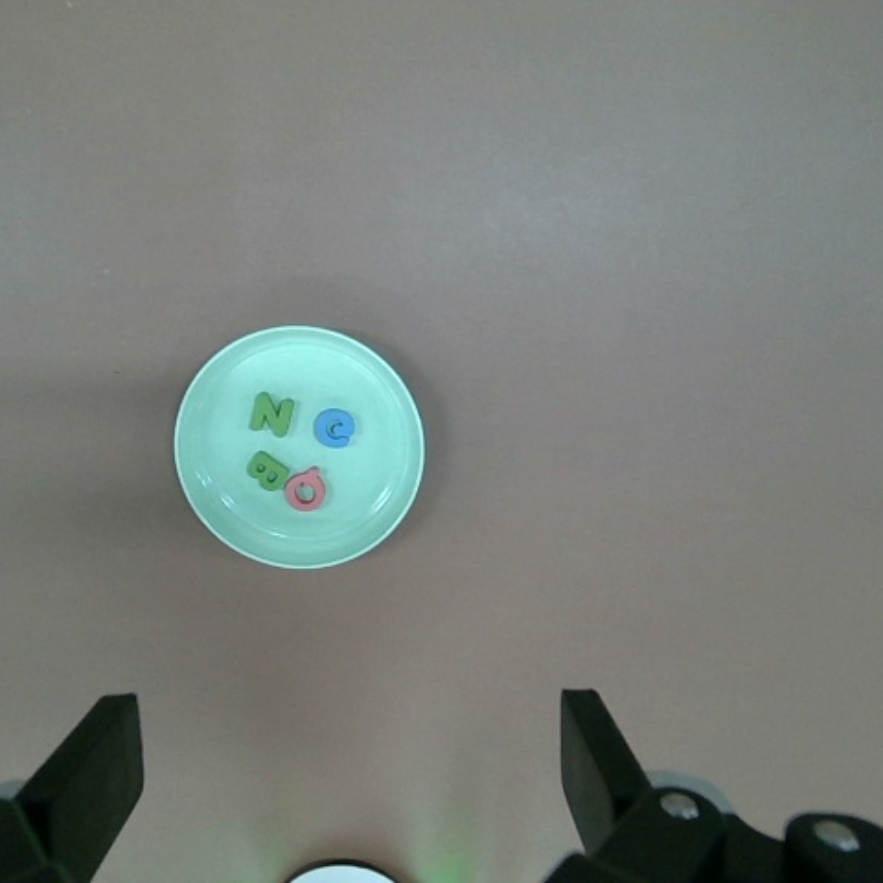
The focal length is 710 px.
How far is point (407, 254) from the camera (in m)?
0.56
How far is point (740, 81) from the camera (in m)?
0.53
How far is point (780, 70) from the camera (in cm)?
52.3
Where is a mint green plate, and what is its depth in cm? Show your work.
Position in the image: (317, 368)
Endpoints: (175, 447), (424, 447)
Span in the image = 424 − 175 = 249 px
Actual span ≈ 19.7 cm
Distance = focal length × actual span ÷ span in the image = 710 × 19.7 ÷ 249 = 56.2 cm
